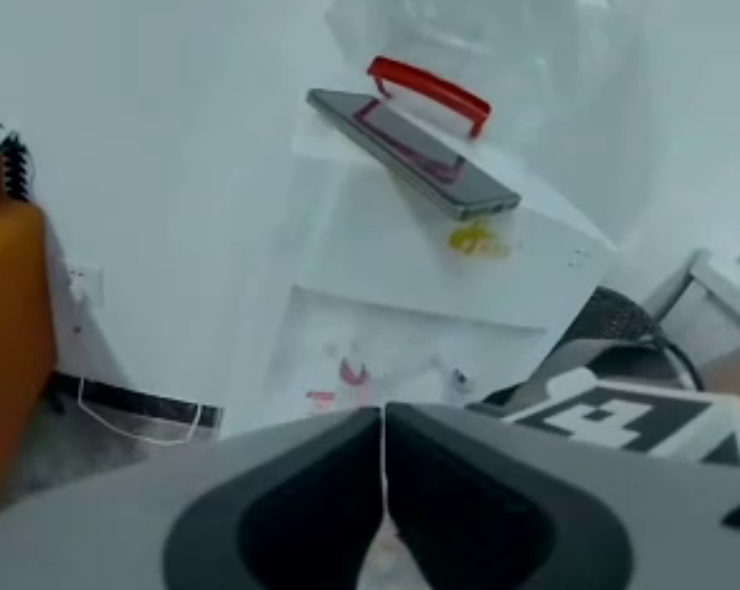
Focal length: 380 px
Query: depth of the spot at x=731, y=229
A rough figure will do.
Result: The spot at x=731, y=229 has a depth from the camera of 0.78 meters.
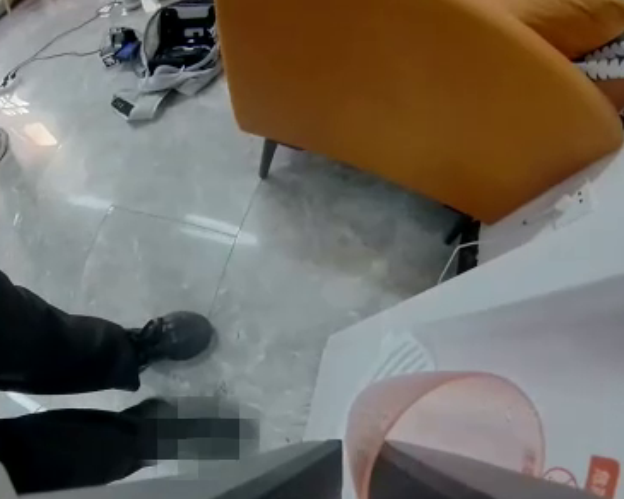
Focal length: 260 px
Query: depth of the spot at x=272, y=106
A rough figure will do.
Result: The spot at x=272, y=106 has a depth from the camera of 0.51 meters.
